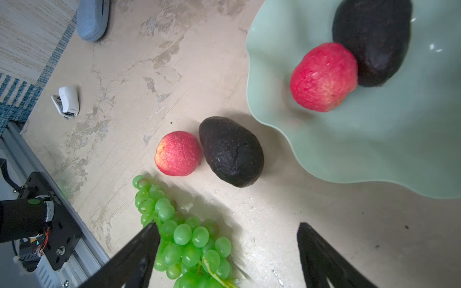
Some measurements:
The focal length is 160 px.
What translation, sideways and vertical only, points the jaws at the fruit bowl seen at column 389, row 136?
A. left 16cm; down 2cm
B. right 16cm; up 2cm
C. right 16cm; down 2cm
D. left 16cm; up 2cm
B
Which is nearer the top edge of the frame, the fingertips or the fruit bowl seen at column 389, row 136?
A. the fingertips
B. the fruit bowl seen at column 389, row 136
B
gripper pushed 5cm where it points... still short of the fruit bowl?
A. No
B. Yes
B
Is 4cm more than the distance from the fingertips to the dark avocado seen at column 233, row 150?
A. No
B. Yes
A
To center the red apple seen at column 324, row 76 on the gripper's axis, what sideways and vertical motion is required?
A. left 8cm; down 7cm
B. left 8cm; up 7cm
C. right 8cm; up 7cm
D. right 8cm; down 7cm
C
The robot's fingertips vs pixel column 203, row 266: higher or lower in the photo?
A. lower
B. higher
B
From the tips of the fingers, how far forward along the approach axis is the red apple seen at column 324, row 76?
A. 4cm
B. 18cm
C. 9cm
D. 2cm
C
